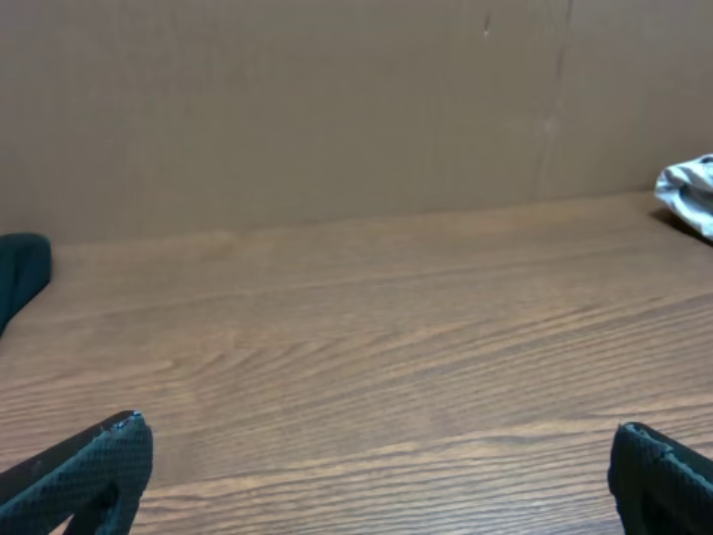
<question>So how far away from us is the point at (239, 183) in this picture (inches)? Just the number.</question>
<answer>23.0</answer>
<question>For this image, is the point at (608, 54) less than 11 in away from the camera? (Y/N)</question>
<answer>N</answer>
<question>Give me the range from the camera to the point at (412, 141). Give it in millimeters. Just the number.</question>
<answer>587</answer>
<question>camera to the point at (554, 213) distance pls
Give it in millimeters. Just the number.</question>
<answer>622</answer>
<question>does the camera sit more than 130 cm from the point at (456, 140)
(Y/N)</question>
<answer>N</answer>
